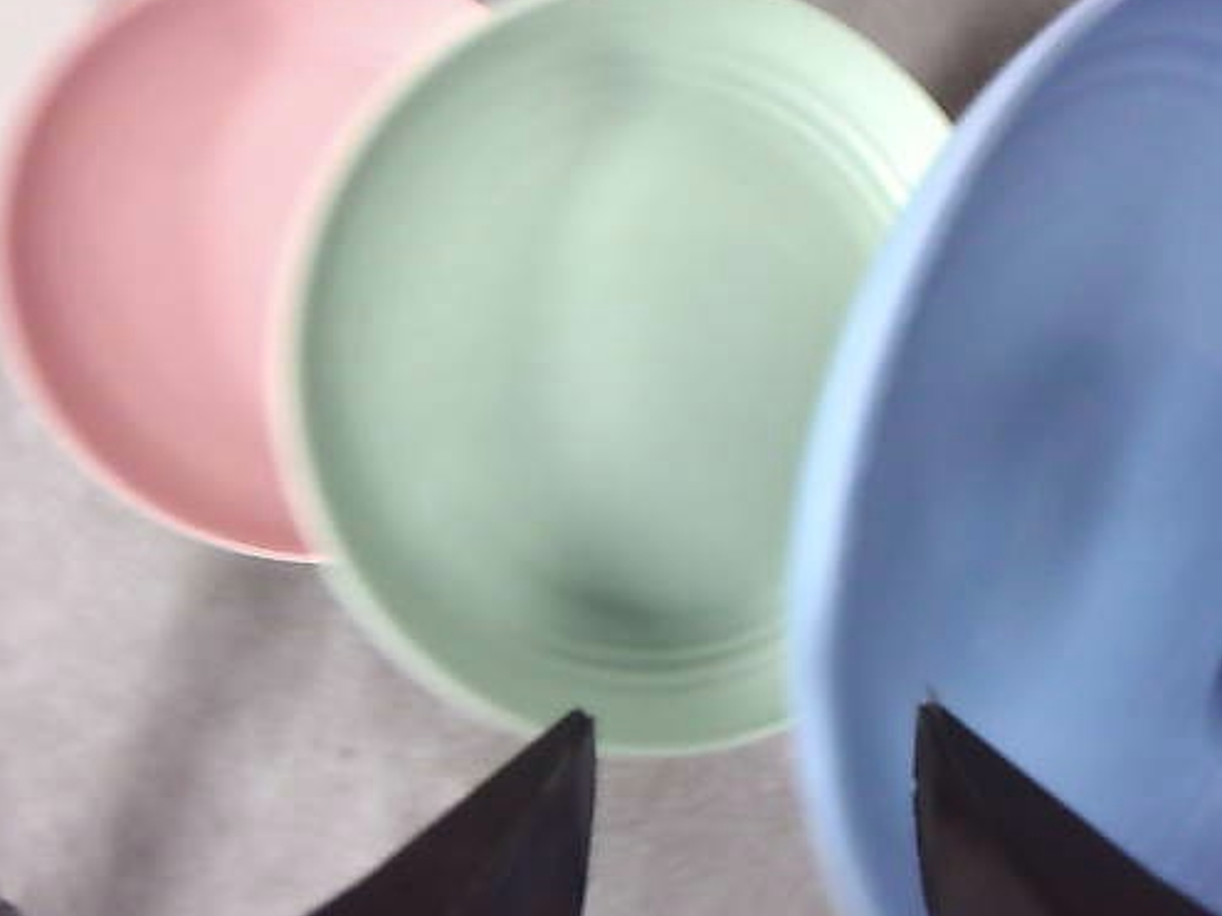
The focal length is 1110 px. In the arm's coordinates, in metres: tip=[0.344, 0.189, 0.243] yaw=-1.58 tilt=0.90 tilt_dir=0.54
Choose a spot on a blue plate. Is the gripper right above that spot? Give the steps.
Blue plate: at (1163, 314)
Going straight down, the gripper lands at: (856, 767)
Error right in the picture ≈ 0.031 m
Error up in the picture ≈ 0.090 m
Picture right, in the arm's axes = (cos(yaw), sin(yaw)) = (cos(-1.58), sin(-1.58)) = (-0.009, -1.000)
Picture up, in the arm's axes = (-sin(yaw), cos(yaw)) = (1.000, -0.009)
Move = error right × picture right + error up × picture up = 0.031 × (-0.009, -1.000) + 0.090 × (1.000, -0.009) = (0.090, -0.032) m
Target = tip + move = (0.344, 0.189) + (0.090, -0.032) = (0.434, 0.157) m
Distance to move = √(0.090² + (-0.032)²) = 0.096 m
Lined up (within 0.02 m)? 0.096 ≥ 0.02, so no
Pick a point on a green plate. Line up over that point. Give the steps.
Green plate: at (588, 258)
Going straight down, the gripper lands at: (856, 767)
Error right in the picture ≈ -0.113 m
Error up in the picture ≈ 0.147 m
Picture right, in the arm's axes = (cos(yaw), sin(yaw)) = (cos(-1.58), sin(-1.58)) = (-0.009, -1.000)
Picture up, in the arm's axes = (-sin(yaw), cos(yaw)) = (1.000, -0.009)
Move = error right × picture right + error up × picture up = -0.113 × (-0.009, -1.000) + 0.147 × (1.000, -0.009) = (0.148, 0.112) m
Target = tip + move = (0.344, 0.189) + (0.148, 0.112) = (0.492, 0.301) m
Distance to move = √(0.148² + 0.112²) = 0.186 m
Lined up before the move (within 0.02 m)? 0.186 ≥ 0.02, so no
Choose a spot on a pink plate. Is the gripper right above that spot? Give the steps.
Pink plate: at (176, 141)
Going straight down, the gripper lands at: (856, 767)
Error right in the picture ≈ -0.269 m
Error up in the picture ≈ 0.223 m
Picture right, in the arm's axes = (cos(yaw), sin(yaw)) = (cos(-1.58), sin(-1.58)) = (-0.009, -1.000)
Picture up, in the arm's axes = (-sin(yaw), cos(yaw)) = (1.000, -0.009)
Move = error right × picture right + error up × picture up = -0.269 × (-0.009, -1.000) + 0.223 × (1.000, -0.009) = (0.225, 0.267) m
Target = tip + move = (0.344, 0.189) + (0.225, 0.267) = (0.569, 0.456) m
Distance to move = √(0.225² + 0.267²) = 0.349 m
Lined up (within 0.02 m)? 0.349 ≥ 0.02, so no
